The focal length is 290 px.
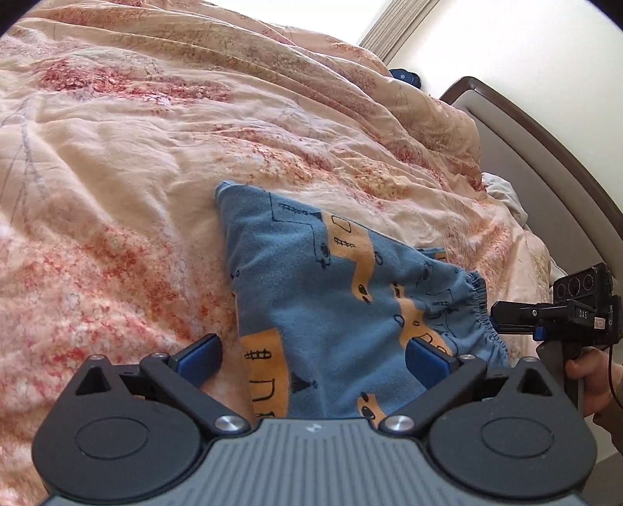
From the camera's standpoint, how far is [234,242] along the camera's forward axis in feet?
0.499

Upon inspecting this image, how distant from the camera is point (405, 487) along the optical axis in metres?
0.040

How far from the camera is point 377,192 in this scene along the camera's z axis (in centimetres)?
32.6

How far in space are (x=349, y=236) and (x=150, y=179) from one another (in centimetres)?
13.5

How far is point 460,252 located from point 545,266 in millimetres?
537

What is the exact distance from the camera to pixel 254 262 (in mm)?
139

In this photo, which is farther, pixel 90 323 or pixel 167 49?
pixel 167 49

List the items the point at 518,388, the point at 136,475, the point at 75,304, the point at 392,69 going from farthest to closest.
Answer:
the point at 392,69, the point at 75,304, the point at 518,388, the point at 136,475

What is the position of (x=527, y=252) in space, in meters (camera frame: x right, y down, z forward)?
(0.420, -0.037, 0.460)

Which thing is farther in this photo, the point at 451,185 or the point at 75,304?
the point at 451,185

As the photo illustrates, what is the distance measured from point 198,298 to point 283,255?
50 mm

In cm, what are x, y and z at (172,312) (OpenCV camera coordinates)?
(-6.9, 2.0, 12.8)

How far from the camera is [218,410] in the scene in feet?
0.212

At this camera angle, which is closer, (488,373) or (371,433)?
(371,433)

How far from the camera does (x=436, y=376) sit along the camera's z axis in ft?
0.320

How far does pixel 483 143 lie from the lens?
131.9 cm

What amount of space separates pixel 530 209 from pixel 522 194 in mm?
92

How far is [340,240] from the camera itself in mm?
172

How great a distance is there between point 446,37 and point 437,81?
48.5 cm

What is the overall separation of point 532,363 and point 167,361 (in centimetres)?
13.1

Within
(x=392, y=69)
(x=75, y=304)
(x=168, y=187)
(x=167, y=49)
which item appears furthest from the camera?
(x=392, y=69)

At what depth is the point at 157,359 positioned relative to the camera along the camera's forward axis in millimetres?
88

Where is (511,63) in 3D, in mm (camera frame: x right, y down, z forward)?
(1288, -1362, 1194)
